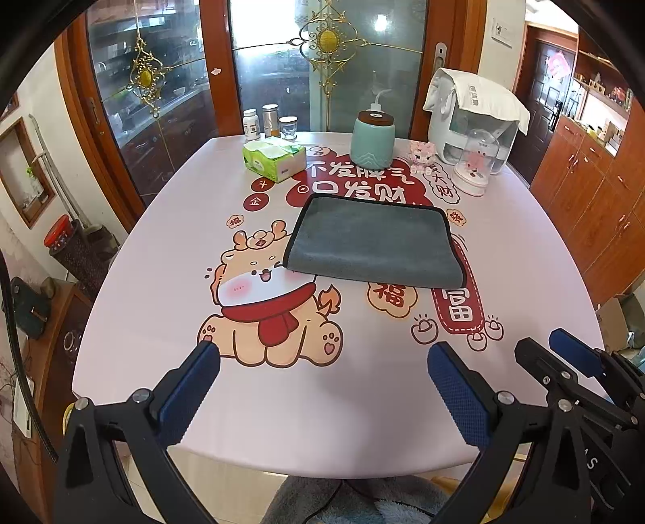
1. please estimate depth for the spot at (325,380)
~29.7 centimeters.
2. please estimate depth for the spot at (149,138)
~81.6 centimeters.
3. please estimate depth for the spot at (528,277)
~39.1 centimeters.
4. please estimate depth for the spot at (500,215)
~50.6 centimeters.
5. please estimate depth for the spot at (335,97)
~68.2 centimeters.
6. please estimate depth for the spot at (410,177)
~57.7 centimeters.
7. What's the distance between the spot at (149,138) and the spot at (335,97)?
~85.3 centimeters.
